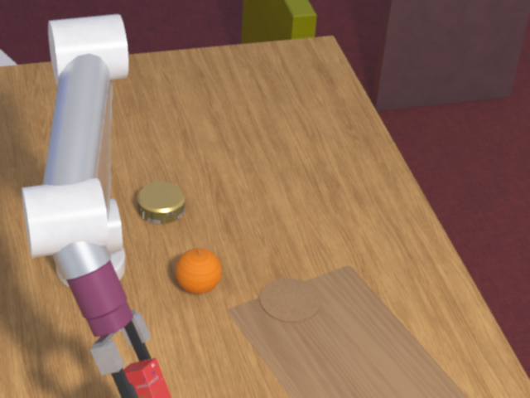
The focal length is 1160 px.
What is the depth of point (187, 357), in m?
1.806
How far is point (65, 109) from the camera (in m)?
1.492
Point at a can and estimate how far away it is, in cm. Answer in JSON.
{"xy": [161, 202], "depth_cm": 203.5}
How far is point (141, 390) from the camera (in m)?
1.491
